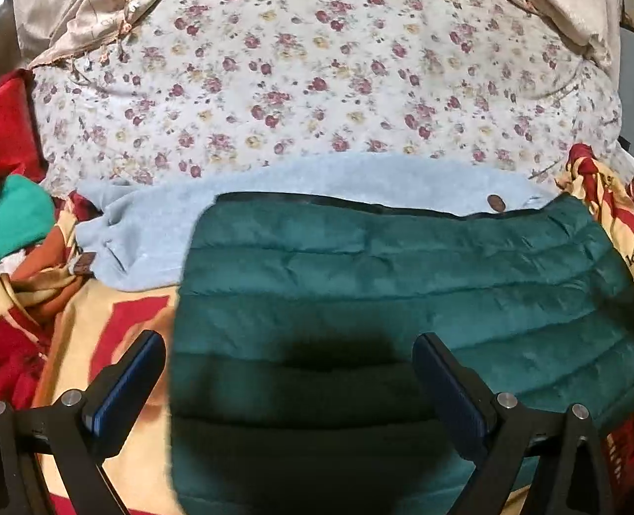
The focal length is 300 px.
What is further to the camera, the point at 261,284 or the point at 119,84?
the point at 119,84

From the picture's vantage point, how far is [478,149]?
48.5 centimetres

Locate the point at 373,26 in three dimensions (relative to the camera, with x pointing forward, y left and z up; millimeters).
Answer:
(425, -112, 411)

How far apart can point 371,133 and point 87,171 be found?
53.8 centimetres

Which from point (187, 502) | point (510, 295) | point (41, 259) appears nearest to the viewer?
point (187, 502)

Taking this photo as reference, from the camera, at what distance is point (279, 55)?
17.03 inches

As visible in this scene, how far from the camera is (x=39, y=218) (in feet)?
1.09

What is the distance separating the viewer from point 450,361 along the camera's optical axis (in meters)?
0.09

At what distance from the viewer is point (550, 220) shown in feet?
0.94

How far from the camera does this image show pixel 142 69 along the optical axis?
431 millimetres

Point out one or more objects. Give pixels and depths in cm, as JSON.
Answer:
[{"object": "light grey-blue garment", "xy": [153, 223], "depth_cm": 40.3}, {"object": "dark green quilted jacket", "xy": [392, 307], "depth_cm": 19.2}, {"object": "floral sheet", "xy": [303, 78], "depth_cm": 44.8}]

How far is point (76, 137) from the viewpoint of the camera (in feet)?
1.43

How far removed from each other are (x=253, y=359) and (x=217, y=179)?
0.35m

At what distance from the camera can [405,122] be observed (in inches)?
18.58

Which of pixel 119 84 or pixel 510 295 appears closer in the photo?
pixel 510 295

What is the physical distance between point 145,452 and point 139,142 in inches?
19.53

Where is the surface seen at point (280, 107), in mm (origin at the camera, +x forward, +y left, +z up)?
(460, 56, 249)

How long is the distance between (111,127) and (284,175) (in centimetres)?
36.1
